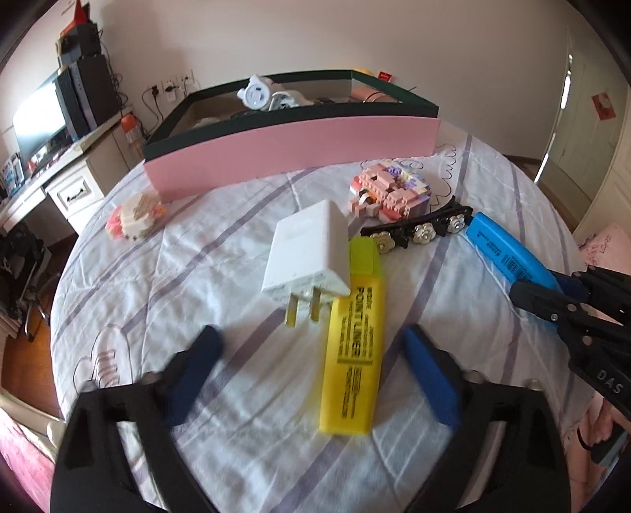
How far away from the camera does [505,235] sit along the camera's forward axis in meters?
0.117

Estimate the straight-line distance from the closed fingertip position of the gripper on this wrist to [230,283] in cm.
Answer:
4.9

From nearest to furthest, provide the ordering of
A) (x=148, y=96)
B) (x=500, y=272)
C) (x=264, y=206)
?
(x=500, y=272) → (x=264, y=206) → (x=148, y=96)

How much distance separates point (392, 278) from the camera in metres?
0.130

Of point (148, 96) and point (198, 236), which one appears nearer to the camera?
point (198, 236)

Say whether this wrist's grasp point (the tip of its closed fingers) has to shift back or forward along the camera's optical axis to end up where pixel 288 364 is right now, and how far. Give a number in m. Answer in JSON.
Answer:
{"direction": "back", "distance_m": 0.028}

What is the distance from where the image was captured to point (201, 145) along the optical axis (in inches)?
6.45

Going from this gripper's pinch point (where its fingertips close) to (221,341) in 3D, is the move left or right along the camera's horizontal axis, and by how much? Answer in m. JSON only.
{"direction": "left", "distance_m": 0.043}

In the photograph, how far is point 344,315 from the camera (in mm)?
106

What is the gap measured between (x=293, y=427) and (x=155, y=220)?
18.5 centimetres

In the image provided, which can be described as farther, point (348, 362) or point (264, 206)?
point (264, 206)

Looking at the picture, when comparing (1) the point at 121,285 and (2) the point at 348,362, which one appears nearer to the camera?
(2) the point at 348,362

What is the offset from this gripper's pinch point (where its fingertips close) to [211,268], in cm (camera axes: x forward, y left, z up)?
(0.8, 6.0, 2.9)

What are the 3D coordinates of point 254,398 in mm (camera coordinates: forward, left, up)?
(92, 24, -61)

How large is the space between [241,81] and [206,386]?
401 mm

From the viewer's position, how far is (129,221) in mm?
149

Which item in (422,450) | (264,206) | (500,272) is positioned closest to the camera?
(422,450)

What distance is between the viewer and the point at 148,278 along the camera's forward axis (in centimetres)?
13.6

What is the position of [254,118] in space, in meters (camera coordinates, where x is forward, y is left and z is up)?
(0.162, 0.043, 0.109)

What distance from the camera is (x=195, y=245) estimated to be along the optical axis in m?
0.152

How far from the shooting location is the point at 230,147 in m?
0.173

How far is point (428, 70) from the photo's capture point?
3.345 feet

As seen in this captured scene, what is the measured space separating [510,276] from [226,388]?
0.175 m

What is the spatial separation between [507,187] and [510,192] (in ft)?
0.036

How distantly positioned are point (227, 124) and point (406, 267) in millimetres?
164

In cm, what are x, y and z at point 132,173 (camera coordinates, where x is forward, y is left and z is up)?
(24.1, 23.3, 11.3)

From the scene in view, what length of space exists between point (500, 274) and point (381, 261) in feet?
0.281
